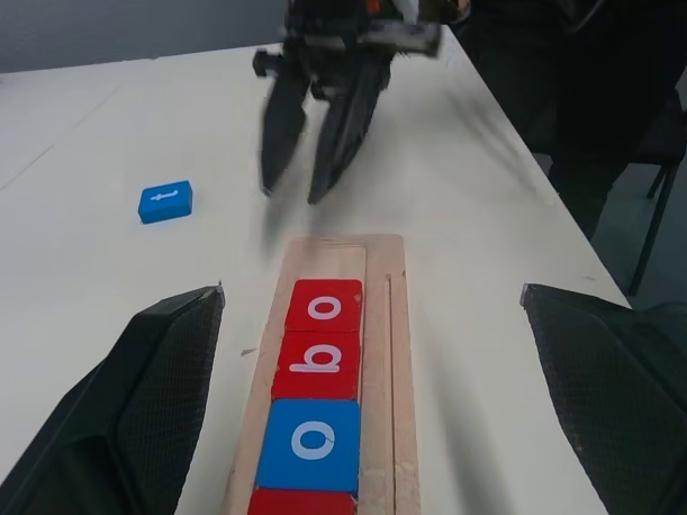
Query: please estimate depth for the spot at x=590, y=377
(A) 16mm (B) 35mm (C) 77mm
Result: C
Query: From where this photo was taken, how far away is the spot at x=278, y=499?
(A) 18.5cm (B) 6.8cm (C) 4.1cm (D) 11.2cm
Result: D
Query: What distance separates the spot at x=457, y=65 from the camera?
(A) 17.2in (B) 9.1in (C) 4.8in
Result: A
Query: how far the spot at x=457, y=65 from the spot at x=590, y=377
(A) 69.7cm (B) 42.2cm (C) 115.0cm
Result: B
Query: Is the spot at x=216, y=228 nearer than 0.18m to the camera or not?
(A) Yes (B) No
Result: B
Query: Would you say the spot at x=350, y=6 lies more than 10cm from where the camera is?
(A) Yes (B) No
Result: A
